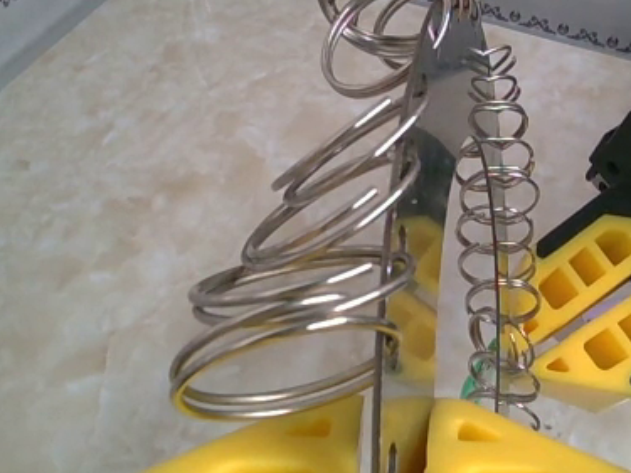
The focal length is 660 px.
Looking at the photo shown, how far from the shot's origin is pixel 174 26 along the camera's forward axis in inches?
28.04

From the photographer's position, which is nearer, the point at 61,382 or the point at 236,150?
the point at 61,382

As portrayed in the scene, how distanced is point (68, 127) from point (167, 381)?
0.917 ft

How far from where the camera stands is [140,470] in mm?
435

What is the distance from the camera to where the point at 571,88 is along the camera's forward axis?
0.634 meters

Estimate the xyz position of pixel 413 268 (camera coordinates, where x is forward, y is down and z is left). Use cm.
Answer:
(8.2, 0.4, -1.2)

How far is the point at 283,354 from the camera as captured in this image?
0.477 m

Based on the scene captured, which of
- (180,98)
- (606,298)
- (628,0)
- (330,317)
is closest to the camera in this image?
(330,317)

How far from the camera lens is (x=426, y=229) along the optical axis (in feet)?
0.283

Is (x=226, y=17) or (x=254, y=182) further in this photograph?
(x=226, y=17)

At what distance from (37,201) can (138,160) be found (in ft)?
0.283

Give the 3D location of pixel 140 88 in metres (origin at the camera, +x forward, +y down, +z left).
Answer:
(0.651, -0.143, 0.168)

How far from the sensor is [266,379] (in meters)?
0.466

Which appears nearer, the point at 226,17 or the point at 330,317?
the point at 330,317

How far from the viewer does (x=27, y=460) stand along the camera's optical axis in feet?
1.451

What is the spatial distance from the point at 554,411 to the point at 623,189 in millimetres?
276

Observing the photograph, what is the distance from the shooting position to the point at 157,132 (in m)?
0.614

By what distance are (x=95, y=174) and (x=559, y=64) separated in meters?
0.463

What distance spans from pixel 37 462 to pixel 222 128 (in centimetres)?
30.8

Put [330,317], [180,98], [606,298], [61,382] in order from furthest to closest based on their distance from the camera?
[180,98] > [61,382] > [606,298] > [330,317]

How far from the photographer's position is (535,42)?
67.9 cm

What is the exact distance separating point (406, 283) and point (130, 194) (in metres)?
0.520

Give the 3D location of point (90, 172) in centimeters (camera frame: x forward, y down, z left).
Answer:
(58.8, -5.6, 19.2)
